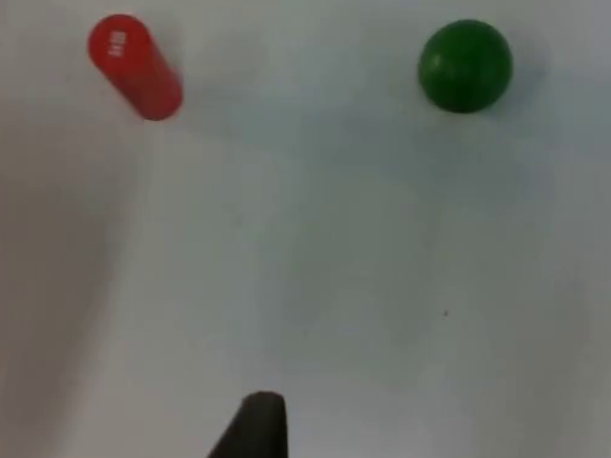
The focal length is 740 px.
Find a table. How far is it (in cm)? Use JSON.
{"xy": [356, 297], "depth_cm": 36.6}
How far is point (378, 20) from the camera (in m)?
0.39
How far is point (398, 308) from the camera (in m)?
0.36
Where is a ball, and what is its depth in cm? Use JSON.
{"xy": [464, 65], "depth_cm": 34.8}
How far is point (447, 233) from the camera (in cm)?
36.9
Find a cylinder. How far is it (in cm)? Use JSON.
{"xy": [133, 67], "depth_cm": 33.5}
